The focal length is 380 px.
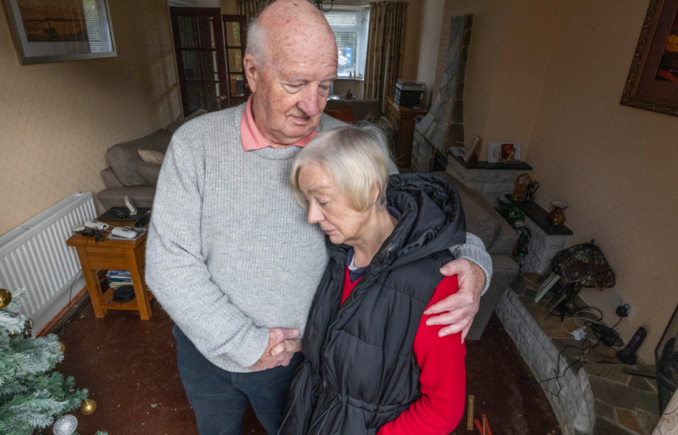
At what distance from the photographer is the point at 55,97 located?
239 centimetres

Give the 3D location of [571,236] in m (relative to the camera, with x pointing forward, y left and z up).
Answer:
(2.53, -1.55, -0.12)

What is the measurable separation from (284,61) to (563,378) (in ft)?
6.71

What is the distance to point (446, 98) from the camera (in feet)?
12.3

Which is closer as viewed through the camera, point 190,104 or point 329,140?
point 329,140

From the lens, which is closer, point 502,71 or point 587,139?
point 587,139

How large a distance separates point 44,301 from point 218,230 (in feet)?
6.78

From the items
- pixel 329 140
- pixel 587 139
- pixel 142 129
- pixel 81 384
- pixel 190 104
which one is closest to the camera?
pixel 329 140

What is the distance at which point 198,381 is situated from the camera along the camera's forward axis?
1109mm

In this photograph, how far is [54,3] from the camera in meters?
2.39

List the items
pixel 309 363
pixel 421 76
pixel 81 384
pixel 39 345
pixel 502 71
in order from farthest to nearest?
pixel 421 76 → pixel 502 71 → pixel 81 384 → pixel 39 345 → pixel 309 363

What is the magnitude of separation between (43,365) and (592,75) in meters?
3.08

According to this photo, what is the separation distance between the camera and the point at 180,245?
86cm

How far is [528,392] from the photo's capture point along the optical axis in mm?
2038

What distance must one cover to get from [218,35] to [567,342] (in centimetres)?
461

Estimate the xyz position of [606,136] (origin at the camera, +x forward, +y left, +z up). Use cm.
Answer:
(219, -154, 47)

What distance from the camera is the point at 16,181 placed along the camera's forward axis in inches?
82.8

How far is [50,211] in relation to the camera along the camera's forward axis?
2317mm

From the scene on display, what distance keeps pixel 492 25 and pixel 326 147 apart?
9.35ft

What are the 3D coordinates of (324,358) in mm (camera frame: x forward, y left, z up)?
(911, 36, -341)

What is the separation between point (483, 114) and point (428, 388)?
276 centimetres

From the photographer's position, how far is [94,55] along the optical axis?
110 inches

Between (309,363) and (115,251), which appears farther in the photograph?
(115,251)
